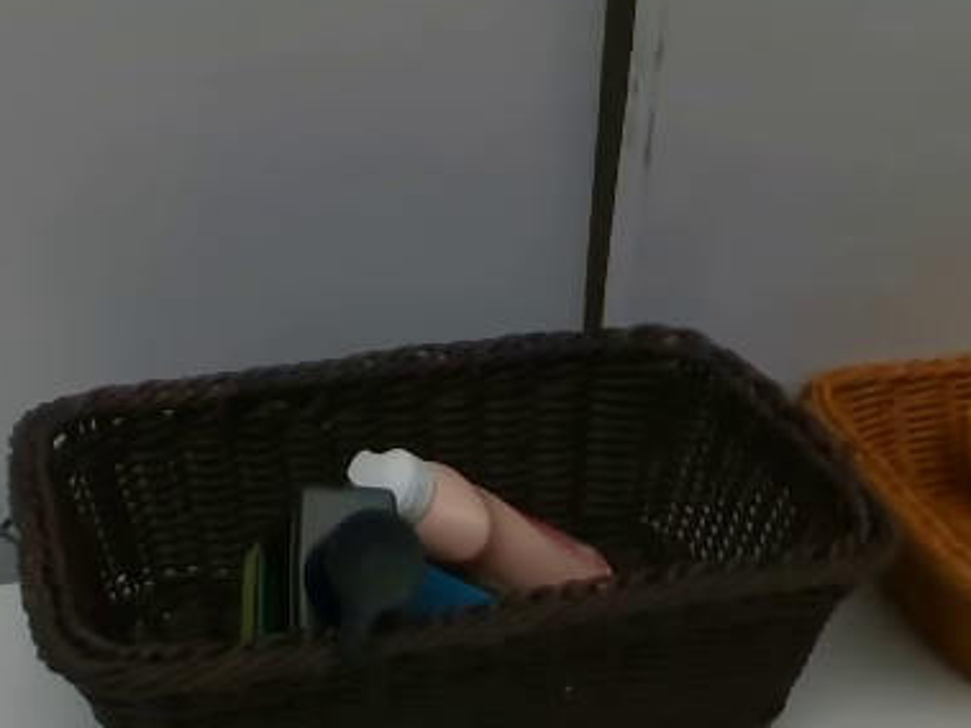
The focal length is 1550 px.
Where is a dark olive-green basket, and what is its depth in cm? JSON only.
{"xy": [449, 716], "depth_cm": 54.1}
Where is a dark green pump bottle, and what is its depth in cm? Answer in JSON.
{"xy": [359, 565], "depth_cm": 50.0}
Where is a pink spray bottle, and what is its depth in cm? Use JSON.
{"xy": [490, 519], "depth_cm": 60.4}
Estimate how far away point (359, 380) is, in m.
0.654
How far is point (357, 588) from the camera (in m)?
0.494
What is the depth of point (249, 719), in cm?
51.5
